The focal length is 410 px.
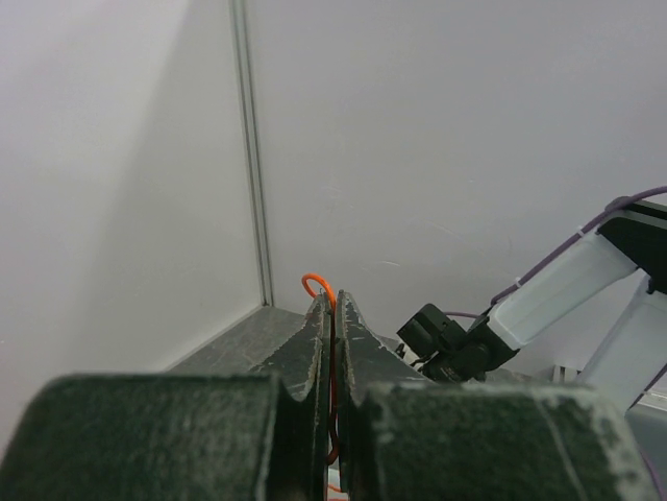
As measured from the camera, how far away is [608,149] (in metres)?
0.660

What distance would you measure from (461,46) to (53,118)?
2.239 ft

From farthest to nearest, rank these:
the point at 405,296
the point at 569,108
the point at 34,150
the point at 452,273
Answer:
the point at 405,296
the point at 452,273
the point at 569,108
the point at 34,150

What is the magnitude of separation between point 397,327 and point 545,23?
66.1cm

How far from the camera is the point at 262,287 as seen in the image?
44.55 inches

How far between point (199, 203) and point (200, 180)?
1.99 inches

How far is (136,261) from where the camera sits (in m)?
0.787

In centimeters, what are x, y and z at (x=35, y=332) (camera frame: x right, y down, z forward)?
(-48.8, 13.0, 64.9)

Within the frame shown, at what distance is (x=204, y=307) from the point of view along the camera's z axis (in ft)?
3.142

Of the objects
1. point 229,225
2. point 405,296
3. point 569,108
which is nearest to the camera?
point 569,108

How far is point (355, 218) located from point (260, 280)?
0.351 meters

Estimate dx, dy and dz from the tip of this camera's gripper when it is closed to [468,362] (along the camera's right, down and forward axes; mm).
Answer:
(169, 124, 378)

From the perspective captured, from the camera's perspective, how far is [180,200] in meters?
0.859

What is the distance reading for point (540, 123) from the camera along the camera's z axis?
695 mm

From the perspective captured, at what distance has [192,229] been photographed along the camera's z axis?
0.897 meters

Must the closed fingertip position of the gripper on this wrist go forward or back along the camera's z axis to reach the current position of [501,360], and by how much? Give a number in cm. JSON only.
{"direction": "forward", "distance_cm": 36.0}

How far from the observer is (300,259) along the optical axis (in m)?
1.054

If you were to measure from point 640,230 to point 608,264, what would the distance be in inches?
1.96

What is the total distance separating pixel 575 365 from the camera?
80.2cm

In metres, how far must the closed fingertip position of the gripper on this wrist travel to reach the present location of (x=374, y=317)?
0.861

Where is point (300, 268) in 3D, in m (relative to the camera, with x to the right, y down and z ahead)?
(-0.102, 0.045, 1.064)

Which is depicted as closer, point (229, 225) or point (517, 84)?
point (517, 84)

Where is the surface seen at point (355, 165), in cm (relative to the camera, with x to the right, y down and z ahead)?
(3.5, -18.8, 89.2)

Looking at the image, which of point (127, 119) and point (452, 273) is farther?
point (452, 273)

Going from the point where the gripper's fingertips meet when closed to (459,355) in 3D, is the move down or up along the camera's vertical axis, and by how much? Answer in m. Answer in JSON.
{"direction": "down", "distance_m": 0.117}

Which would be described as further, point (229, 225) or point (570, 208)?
point (229, 225)

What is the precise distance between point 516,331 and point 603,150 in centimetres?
38.1
